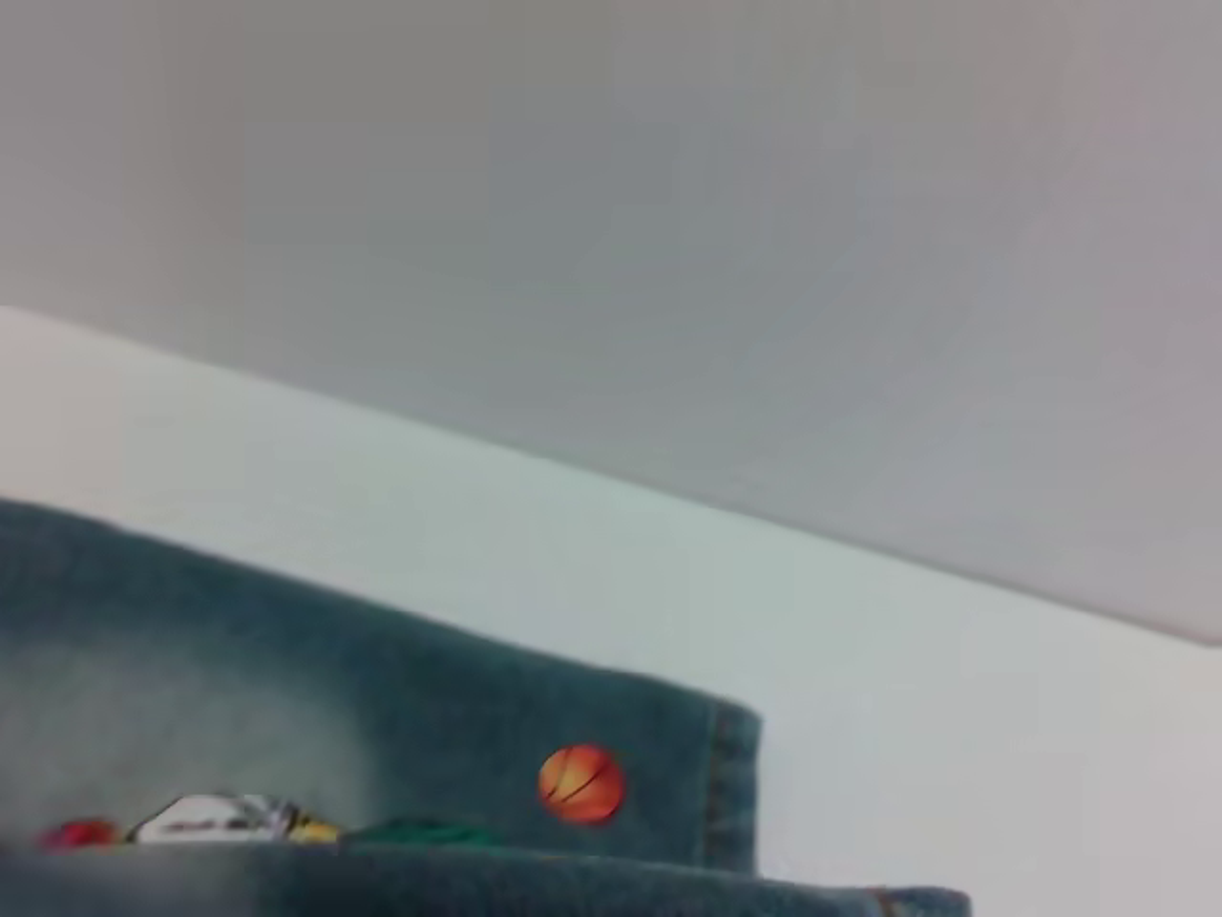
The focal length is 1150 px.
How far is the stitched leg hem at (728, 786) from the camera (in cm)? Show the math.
Physical size ≈ 1.6 cm
Edge pixels: (709, 786), (757, 787)
Size in the image = √((757 - 709)² + (787 - 786)²) = 48 px
Distance = focal length · physical size / size in the image = 1150 · 1.6 / 48 = 38.3 cm
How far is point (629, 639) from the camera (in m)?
0.427
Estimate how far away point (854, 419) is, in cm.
45.2
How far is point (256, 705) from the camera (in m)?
0.373
